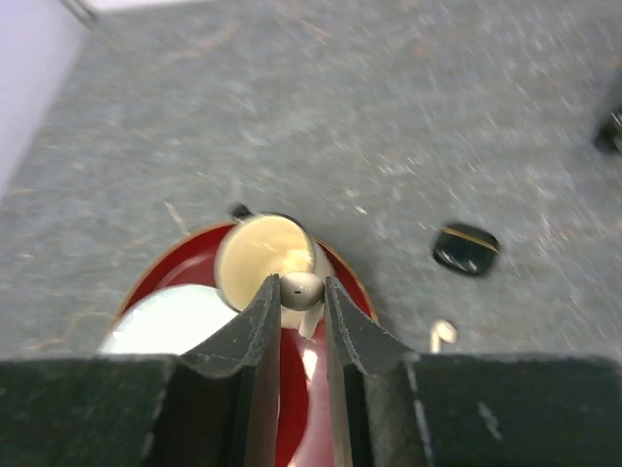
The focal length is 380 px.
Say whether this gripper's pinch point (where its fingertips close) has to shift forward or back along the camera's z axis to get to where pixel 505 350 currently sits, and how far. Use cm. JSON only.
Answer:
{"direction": "forward", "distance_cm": 16.2}

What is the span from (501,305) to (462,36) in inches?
12.28

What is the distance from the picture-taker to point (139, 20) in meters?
0.674

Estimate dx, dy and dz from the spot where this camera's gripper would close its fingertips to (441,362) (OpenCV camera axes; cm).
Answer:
(1.4, -0.9, -11.5)

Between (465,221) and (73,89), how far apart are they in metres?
0.683

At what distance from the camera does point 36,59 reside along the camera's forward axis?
2.322ft

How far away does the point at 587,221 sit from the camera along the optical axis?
0.326 metres

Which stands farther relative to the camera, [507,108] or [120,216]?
[120,216]

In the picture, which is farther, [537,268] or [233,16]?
[233,16]

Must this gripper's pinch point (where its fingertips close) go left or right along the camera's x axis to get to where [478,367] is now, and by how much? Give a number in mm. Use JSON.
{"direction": "right", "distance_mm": 17}

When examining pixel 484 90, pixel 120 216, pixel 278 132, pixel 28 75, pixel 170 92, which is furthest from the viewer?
pixel 28 75

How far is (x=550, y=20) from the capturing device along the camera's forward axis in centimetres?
40.8

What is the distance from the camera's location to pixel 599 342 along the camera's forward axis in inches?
11.51

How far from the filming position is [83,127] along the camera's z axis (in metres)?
0.610

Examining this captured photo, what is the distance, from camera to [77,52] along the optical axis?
703mm

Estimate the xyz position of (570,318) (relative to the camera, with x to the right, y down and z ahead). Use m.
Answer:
(0.211, 0.068, 0.304)

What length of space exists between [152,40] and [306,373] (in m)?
0.601

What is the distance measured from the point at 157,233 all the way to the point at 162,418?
48.0 cm

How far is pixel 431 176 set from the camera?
0.387 m

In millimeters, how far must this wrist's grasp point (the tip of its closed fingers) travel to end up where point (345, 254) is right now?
240

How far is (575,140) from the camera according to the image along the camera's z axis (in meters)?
0.353

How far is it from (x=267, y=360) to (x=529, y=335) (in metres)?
0.307

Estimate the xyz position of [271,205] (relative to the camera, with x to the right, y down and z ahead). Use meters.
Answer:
(-0.043, -0.033, 0.436)

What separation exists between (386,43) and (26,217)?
0.578 metres

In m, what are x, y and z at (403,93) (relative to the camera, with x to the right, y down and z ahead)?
(0.108, -0.161, 0.434)

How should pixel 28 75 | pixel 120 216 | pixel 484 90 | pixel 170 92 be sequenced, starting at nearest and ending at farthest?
pixel 484 90 < pixel 120 216 < pixel 170 92 < pixel 28 75

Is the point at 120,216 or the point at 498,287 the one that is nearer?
the point at 498,287
